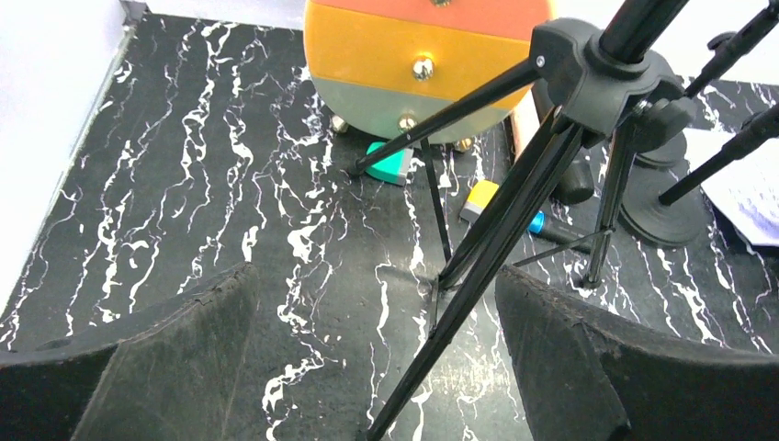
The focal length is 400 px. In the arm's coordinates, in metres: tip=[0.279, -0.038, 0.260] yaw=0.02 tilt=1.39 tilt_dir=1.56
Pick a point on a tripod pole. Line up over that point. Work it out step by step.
Tripod pole: pixel (739, 146)
Where the gripper would land: (342, 375)
Gap right in the image ≈ 0.377 m
Gap up in the image ≈ 0.199 m
Image right, in the arm's axes = (cos(yaw), sin(yaw)) = (cos(0.02), sin(0.02)) = (1.000, 0.020)
Image up, in the arm's axes = (-sin(yaw), cos(yaw)) = (-0.020, 1.000)
Move = gap right × image right + gap up × image up = 0.377 × (1.000, 0.020) + 0.199 × (-0.020, 1.000) = (0.373, 0.207) m
New position = tip + move = (0.279, -0.038) + (0.373, 0.207) = (0.652, 0.169) m
Length of the move = √(0.373² + 0.207²) = 0.427 m
Already lined up (within 0.02 m)? 0.427 ≥ 0.02, so no
